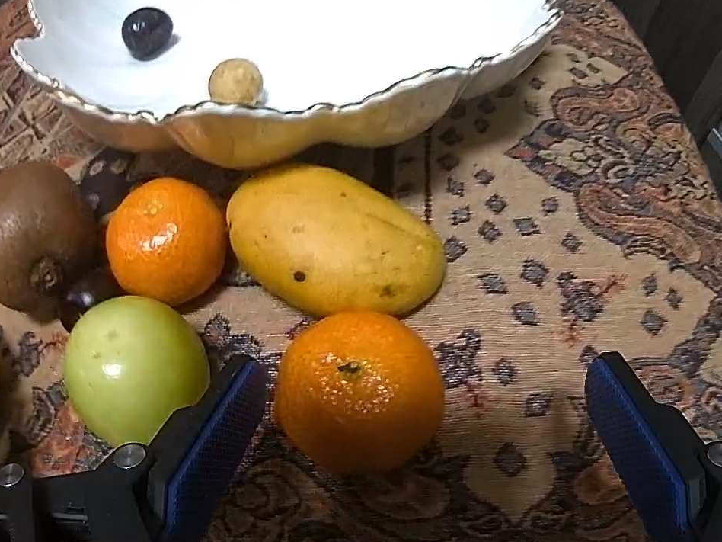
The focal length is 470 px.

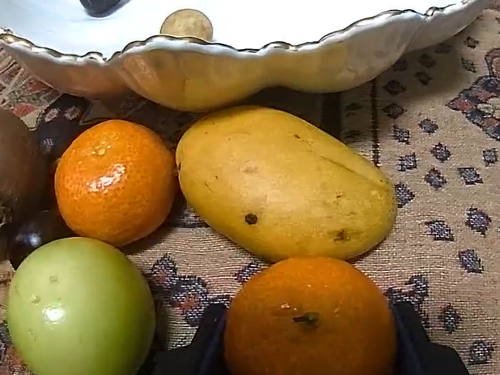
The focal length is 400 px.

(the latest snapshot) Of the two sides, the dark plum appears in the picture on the left.
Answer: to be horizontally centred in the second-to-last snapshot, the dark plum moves right.
